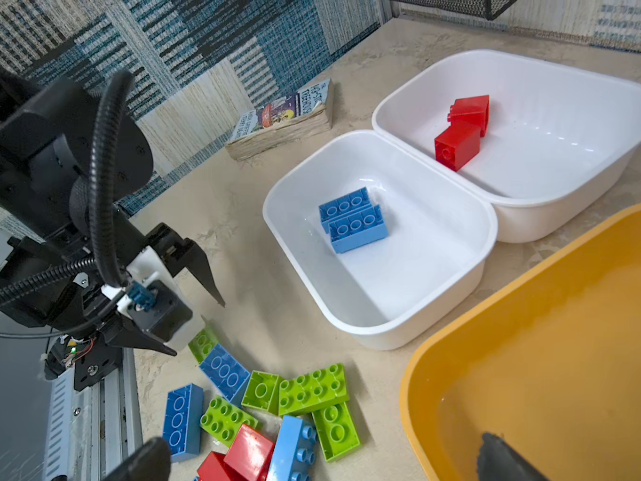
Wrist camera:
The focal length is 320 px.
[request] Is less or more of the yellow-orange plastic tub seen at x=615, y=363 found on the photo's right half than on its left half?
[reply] More
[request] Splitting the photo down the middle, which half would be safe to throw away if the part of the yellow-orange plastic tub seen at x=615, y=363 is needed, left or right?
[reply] Left
